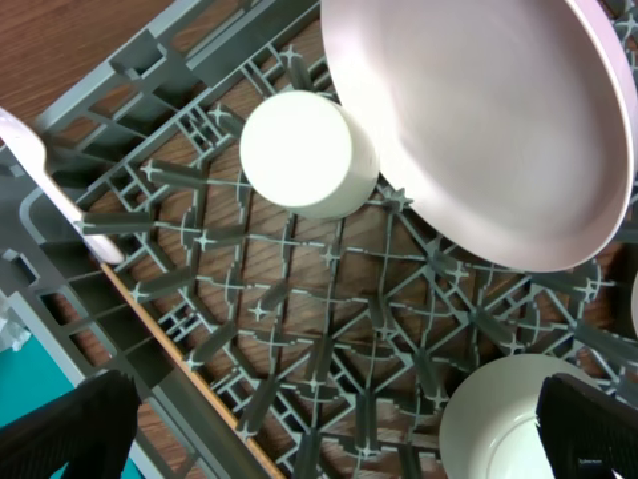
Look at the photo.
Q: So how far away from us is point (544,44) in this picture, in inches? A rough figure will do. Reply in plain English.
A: The camera sees point (544,44) at a depth of 6in.
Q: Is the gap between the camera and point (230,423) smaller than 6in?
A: no
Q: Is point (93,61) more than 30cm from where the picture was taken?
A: yes
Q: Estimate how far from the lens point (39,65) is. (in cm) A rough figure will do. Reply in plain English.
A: From the viewpoint of this photo, point (39,65) is 36cm away.
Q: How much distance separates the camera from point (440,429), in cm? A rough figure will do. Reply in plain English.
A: The camera is separated from point (440,429) by 30cm.
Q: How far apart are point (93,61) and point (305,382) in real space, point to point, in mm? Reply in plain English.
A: Taking depth into account, point (93,61) and point (305,382) are 310mm apart.
